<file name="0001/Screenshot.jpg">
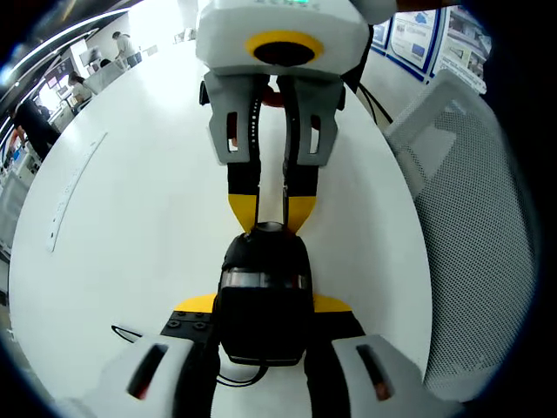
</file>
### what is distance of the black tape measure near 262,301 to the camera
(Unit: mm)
That's 68 millimetres.

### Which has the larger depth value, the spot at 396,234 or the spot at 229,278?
My answer is the spot at 396,234.

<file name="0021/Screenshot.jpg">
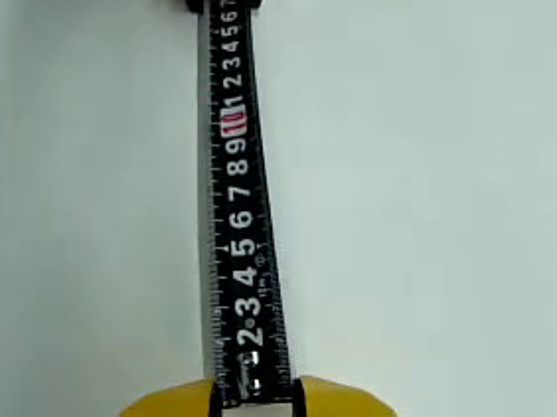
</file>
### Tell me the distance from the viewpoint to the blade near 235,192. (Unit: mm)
Maybe 148 millimetres.

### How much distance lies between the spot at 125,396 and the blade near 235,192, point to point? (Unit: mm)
Roughly 83 millimetres in a straight line.

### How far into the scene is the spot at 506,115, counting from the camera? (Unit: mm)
Its depth is about 181 millimetres.

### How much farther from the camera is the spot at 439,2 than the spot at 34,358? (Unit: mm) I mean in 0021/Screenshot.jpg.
79 millimetres farther.

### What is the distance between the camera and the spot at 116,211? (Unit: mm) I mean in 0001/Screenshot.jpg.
It's about 175 millimetres away.

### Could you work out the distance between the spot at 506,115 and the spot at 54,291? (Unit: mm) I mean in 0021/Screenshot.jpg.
Close to 214 millimetres.

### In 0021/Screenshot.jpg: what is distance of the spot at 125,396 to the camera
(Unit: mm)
Its depth is about 127 millimetres.

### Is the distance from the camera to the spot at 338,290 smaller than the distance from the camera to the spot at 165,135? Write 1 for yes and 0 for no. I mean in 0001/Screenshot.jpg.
1

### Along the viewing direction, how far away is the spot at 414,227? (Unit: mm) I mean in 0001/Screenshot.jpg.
The camera is 175 millimetres from the spot at 414,227.

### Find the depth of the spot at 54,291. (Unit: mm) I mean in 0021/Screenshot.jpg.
It's 138 millimetres away.

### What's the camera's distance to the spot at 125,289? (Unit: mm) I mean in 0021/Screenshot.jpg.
About 141 millimetres.

